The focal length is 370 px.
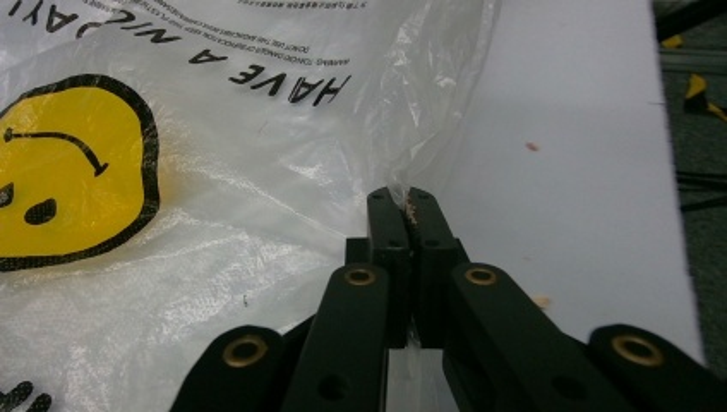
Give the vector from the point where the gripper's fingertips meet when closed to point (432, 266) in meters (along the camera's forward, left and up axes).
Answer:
(-0.033, -0.006, -0.007)

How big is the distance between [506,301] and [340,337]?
3.0cm

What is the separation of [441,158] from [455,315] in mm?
71

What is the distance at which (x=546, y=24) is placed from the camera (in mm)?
177

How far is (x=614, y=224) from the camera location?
4.74 inches

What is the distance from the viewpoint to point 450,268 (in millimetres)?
80

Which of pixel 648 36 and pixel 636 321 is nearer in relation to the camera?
pixel 636 321

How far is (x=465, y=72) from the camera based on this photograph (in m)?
0.162

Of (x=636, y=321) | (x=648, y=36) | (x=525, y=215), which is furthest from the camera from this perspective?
(x=648, y=36)

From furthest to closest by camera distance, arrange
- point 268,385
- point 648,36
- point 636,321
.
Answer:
point 648,36
point 636,321
point 268,385

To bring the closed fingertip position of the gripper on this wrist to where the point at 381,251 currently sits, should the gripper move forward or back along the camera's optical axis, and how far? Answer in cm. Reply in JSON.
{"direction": "back", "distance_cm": 3.1}

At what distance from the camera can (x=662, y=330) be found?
0.102 meters

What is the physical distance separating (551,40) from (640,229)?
9.9 centimetres

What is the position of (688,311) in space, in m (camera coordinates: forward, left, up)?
(0.104, -0.092, -0.030)

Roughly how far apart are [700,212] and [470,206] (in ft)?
3.300

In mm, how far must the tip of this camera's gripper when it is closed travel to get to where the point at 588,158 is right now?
80

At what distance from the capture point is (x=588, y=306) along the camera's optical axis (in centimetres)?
10.8

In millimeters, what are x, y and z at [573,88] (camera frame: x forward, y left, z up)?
(154, -87, 49)

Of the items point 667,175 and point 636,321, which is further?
point 667,175

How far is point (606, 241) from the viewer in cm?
11.8

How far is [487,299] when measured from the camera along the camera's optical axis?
66 mm

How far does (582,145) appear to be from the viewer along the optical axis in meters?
0.138

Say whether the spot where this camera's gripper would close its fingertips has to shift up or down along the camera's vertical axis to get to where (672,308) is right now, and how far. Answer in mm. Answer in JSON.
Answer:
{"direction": "down", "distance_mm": 23}

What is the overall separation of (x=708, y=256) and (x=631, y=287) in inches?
36.67

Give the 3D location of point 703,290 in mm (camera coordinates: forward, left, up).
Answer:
(742, -683, -171)

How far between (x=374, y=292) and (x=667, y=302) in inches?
3.67

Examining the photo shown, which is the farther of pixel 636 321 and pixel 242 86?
pixel 242 86
